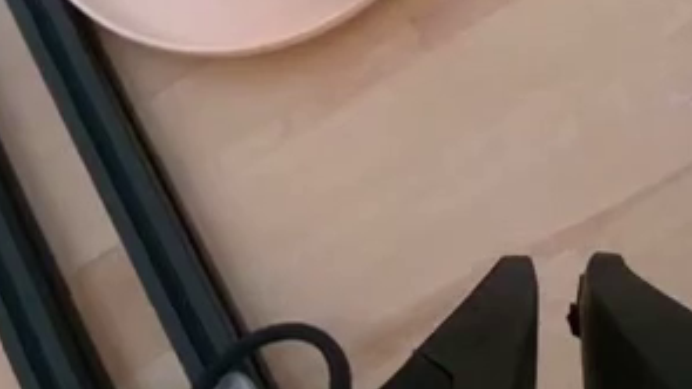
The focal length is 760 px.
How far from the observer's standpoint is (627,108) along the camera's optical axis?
26.9 centimetres

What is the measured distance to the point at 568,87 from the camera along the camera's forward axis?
0.909ft

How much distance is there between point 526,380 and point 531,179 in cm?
20.3

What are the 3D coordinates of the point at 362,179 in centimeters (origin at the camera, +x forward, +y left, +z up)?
(29.2, -0.7, 0.6)

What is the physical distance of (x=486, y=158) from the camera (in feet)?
0.92

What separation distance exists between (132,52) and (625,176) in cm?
20.5

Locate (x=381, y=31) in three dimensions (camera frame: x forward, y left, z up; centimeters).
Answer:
(30.2, -1.5, 6.5)

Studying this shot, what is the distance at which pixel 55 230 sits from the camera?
0.32 metres

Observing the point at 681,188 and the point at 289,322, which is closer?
the point at 681,188

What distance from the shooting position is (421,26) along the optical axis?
0.30m

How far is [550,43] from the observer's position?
282 millimetres

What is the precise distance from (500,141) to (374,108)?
0.167 ft

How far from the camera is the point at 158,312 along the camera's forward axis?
289 millimetres

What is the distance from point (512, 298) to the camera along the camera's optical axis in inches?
3.47

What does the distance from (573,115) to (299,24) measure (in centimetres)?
11.3

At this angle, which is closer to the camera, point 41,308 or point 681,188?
point 681,188

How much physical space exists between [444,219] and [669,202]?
8.2cm

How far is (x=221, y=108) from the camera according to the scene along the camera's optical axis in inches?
12.34

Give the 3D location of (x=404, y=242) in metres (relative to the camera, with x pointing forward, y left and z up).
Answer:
(0.283, -0.023, -0.018)
